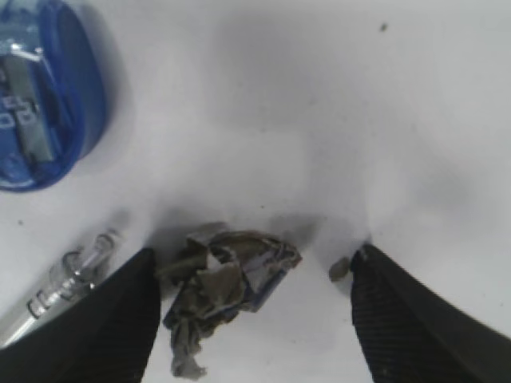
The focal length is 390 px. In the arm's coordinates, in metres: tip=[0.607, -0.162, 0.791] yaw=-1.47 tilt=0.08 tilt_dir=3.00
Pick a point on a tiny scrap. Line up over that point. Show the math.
Tiny scrap: at (338, 269)
Spot straight below the gripper: (253, 258)
Gap right in the image: about 0.026 m
Gap up in the image: about -0.003 m
Image right, in the arm's axes = (cos(yaw), sin(yaw)) = (cos(-1.47), sin(-1.47)) = (0.101, -0.995)
Image up, in the arm's axes = (-sin(yaw), cos(yaw)) = (0.995, 0.101)
Move = gap right * image right + gap up * image up = 0.026 * (0.101, -0.995) + (-0.003) * (0.995, 0.101) = (0.000, -0.026) m
Goal = tip + move = (0.607, -0.162) + (0.000, -0.026) = (0.607, -0.188) m
Distance to move = sqrt(0.000^2 + (-0.026)^2) = 0.026 m
Lined up before the move (within 0.02 m)? 0.026 >= 0.02, so no
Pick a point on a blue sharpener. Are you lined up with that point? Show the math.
Blue sharpener: at (40, 96)
Spot straight below the gripper: (253, 258)
Gap right in the image: about -0.044 m
Gap up in the image: about 0.057 m
Image right, in the arm's axes = (cos(yaw), sin(yaw)) = (cos(-1.47), sin(-1.47)) = (0.101, -0.995)
Image up, in the arm's axes = (-sin(yaw), cos(yaw)) = (0.995, 0.101)
Move = gap right * image right + gap up * image up = -0.044 * (0.101, -0.995) + 0.057 * (0.995, 0.101) = (0.052, 0.050) m
Goal = tip + move = (0.607, -0.162) + (0.052, 0.050) = (0.659, -0.112) m
Distance to move = sqrt(0.052^2 + 0.050^2) = 0.072 m
Lined up (within 0.02 m)? 0.072 >= 0.02, so no
